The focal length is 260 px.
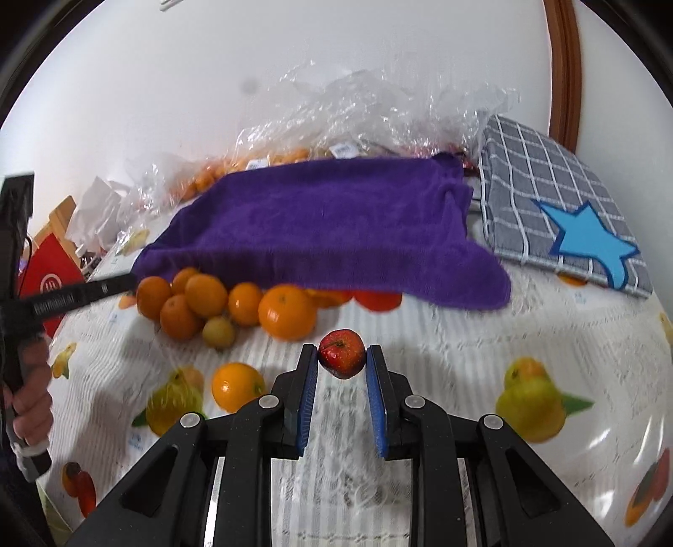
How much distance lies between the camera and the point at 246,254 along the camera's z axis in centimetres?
20.6

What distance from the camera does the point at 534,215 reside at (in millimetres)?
222

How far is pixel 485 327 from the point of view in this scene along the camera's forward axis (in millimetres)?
165

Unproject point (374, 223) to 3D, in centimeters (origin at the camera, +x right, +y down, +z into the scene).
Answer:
(3.5, -6.5, 26.4)

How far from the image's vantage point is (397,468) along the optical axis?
0.11 metres

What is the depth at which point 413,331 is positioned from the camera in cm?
17.5

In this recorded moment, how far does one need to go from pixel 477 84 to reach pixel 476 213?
21.6 centimetres

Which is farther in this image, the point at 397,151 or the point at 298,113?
the point at 298,113

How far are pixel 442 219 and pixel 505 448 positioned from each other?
0.21 meters

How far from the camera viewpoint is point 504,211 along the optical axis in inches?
9.11

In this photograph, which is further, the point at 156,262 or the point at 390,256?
the point at 156,262

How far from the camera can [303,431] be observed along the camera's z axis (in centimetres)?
7.0

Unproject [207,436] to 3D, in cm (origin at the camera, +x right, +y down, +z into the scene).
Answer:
(-4.0, 4.6, 6.1)

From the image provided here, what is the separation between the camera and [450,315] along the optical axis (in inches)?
7.02

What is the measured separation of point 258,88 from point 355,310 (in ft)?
1.60

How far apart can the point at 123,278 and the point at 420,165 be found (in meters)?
0.36

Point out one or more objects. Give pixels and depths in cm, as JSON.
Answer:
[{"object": "small red apple", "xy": [341, 353], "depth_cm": 11.0}, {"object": "fruit-print desk", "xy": [441, 378], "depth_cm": 14.6}]

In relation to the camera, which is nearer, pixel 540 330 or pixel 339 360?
pixel 339 360
